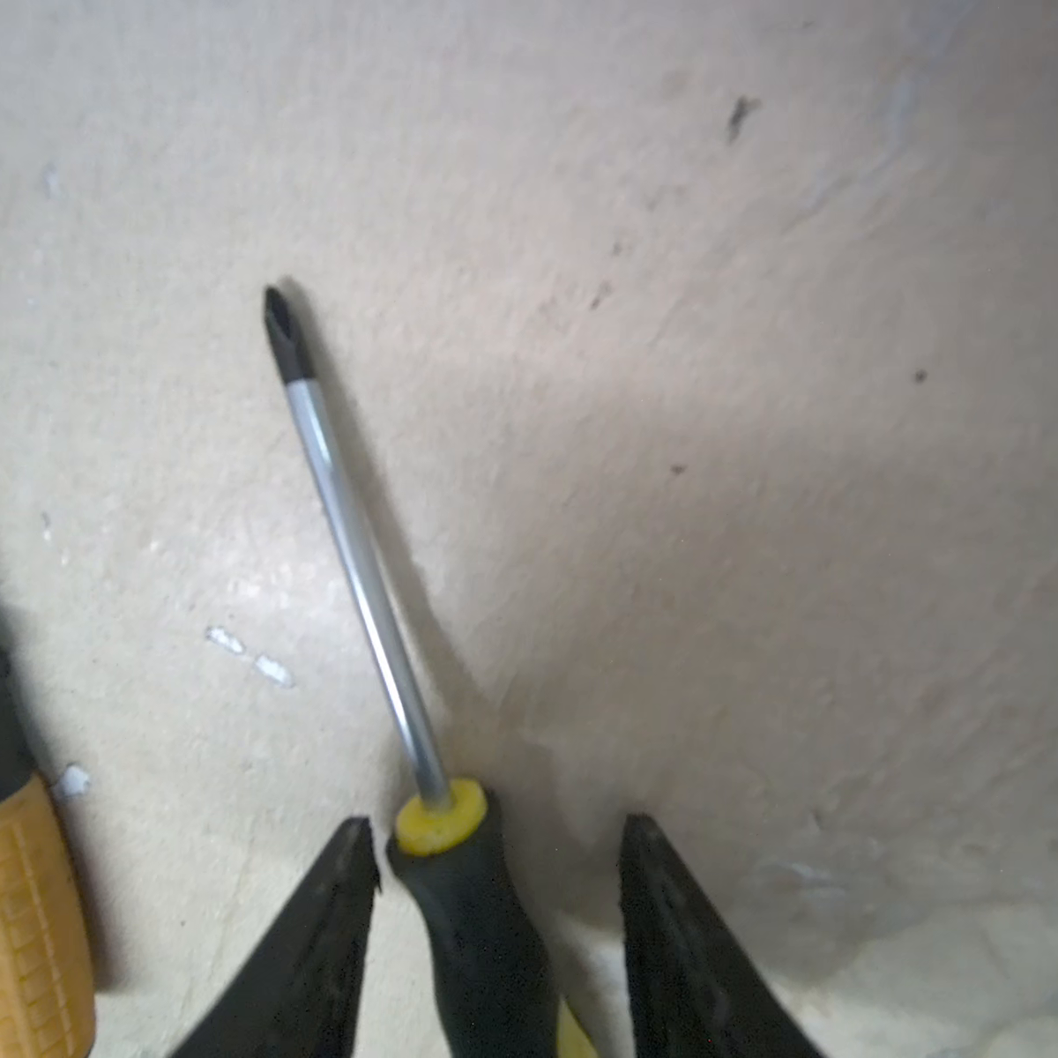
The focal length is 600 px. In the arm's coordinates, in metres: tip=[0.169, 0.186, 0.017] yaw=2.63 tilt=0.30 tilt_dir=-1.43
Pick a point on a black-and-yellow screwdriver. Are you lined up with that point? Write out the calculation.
Black-and-yellow screwdriver: pixel (465, 915)
Where the gripper would land: (490, 863)
Gap right in the image ≈ -0.002 m
Gap up in the image ≈ -0.002 m
Image right, in the arm's axes = (cos(yaw), sin(yaw)) = (cos(2.63), sin(2.63)) = (-0.872, 0.490)
Image up, in the arm's axes = (-sin(yaw), cos(yaw)) = (-0.490, -0.872)
Move = gap right × image right + gap up × image up = -0.002 × (-0.872, 0.490) + (-0.002) × (-0.490, -0.872) = (0.003, 0.001) m
New position = tip + move = (0.169, 0.186) + (0.003, 0.001) = (0.172, 0.187) m
Length of the move = √(0.003² + 0.001²) = 0.003 m
Lined up (within 0.02 m)? 0.003 < 0.02, so yes
